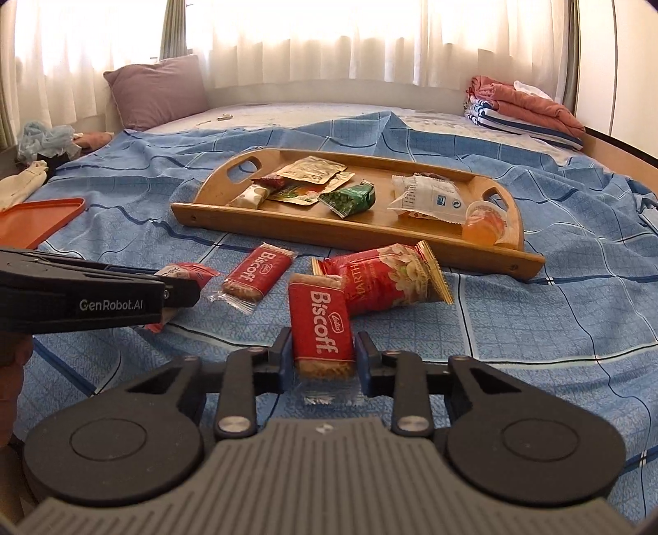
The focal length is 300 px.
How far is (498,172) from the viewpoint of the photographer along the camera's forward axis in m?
0.485

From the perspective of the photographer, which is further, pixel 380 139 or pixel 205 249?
pixel 380 139

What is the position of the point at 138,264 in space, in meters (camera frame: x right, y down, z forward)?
(-0.173, 0.001, 0.248)

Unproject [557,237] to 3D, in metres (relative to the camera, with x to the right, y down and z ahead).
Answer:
(0.262, -0.028, 0.273)

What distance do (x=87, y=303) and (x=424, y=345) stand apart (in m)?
0.179

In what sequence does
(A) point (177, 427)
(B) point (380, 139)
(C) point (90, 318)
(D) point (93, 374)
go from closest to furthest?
1. (A) point (177, 427)
2. (C) point (90, 318)
3. (D) point (93, 374)
4. (B) point (380, 139)

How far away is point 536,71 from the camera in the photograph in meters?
1.175

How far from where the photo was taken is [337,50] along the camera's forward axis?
1.391 meters

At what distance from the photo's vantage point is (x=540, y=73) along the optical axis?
116.9 centimetres

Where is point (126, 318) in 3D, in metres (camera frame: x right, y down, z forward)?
(-0.083, 0.023, 0.107)

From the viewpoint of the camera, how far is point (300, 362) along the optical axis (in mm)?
122

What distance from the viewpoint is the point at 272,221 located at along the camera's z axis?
0.282 m

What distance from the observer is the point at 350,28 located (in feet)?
4.278

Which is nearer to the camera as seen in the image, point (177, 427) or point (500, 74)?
point (177, 427)

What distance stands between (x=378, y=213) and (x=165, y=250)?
224mm

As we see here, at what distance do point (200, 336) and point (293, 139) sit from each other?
496 millimetres

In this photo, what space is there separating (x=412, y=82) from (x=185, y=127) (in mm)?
1157

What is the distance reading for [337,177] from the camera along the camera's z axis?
40.5 centimetres

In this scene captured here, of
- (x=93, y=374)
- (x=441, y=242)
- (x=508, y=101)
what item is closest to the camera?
(x=93, y=374)

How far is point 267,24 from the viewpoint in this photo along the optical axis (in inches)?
53.03

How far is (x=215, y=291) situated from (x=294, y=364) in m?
0.124

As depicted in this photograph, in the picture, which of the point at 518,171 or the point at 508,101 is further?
the point at 508,101

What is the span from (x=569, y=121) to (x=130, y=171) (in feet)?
5.371
